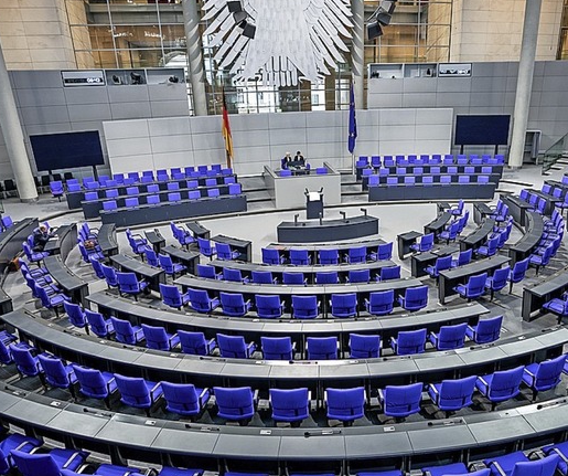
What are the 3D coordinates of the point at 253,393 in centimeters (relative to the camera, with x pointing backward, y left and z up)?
(-629, 43, -218)

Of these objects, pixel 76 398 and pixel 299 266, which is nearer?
pixel 76 398

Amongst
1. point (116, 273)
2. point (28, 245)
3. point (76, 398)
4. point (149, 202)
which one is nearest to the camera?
point (76, 398)

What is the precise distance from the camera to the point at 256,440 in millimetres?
4994

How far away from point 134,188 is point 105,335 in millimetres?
11444

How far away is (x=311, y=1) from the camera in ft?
70.4

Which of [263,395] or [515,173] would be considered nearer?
[263,395]

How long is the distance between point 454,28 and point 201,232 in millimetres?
20695

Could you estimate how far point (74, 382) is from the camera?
7046 millimetres

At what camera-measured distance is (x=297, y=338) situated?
789 cm

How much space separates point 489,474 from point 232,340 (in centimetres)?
432

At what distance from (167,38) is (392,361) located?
23.7 metres

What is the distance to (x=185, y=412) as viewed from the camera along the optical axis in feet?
20.6

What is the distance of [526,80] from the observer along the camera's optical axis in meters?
22.2

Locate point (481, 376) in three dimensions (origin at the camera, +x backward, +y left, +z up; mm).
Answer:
(-6838, -3082, -2152)

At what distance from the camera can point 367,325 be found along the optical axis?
7681mm

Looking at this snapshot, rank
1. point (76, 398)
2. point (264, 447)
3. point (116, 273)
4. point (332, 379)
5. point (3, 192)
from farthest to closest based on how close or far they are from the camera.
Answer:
point (3, 192), point (116, 273), point (76, 398), point (332, 379), point (264, 447)

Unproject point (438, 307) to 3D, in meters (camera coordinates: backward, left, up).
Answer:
(-10.00, -3.50, -1.58)

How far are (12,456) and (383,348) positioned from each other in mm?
5880

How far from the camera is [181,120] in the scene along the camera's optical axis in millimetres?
22311

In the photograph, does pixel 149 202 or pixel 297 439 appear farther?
pixel 149 202

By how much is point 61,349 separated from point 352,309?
5.38 m

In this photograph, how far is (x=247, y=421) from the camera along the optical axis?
21.3ft
